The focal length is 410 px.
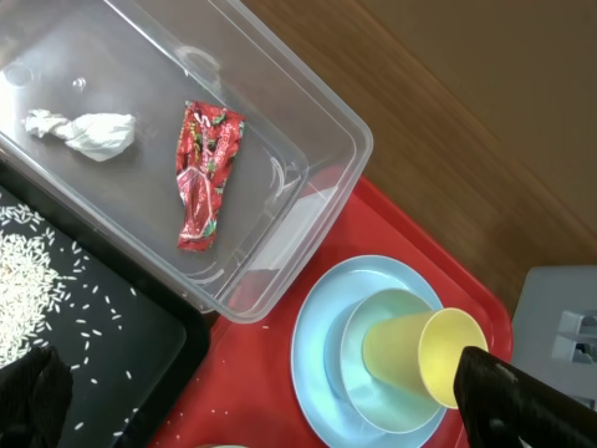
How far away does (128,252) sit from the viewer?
28.9cm

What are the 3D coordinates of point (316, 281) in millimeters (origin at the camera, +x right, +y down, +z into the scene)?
(15, 52, 368)

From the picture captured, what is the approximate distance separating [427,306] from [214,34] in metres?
0.298

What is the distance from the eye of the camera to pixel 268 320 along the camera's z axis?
1.170 feet

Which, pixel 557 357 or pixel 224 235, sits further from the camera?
pixel 557 357

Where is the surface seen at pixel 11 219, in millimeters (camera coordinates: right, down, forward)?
(-212, -3, 280)

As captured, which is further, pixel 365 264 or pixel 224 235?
pixel 365 264

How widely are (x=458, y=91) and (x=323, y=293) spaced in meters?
0.333

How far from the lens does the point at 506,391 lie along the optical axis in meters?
0.079

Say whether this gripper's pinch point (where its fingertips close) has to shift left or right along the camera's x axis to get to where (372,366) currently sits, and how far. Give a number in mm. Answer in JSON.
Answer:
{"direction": "right", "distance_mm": 76}

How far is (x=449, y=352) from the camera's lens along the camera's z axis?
336 mm

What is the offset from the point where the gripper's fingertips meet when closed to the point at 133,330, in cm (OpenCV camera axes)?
(-11.9, 4.9, 21.0)

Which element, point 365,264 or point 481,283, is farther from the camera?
point 481,283

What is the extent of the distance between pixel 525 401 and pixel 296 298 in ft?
1.002

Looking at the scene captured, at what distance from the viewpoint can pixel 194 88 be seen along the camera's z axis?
1.215 feet

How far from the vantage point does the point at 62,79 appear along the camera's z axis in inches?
12.55

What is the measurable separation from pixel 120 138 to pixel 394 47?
36.8cm

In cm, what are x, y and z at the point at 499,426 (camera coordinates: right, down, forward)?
(4.0, 4.0, 8.3)

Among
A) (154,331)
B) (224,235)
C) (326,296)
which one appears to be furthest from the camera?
(326,296)

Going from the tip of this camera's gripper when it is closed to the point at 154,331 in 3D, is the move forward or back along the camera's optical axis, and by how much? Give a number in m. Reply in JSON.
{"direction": "forward", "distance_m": 0.217}

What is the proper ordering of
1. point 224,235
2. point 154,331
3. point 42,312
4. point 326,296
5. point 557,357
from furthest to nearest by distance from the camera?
point 557,357 → point 326,296 → point 224,235 → point 154,331 → point 42,312

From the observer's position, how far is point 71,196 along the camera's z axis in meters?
0.220

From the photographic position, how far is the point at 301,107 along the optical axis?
0.340 m

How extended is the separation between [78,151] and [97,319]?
0.131 m

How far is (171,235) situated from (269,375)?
0.481 ft

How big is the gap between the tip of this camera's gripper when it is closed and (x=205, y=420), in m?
0.261

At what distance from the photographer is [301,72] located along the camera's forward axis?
30.7 cm
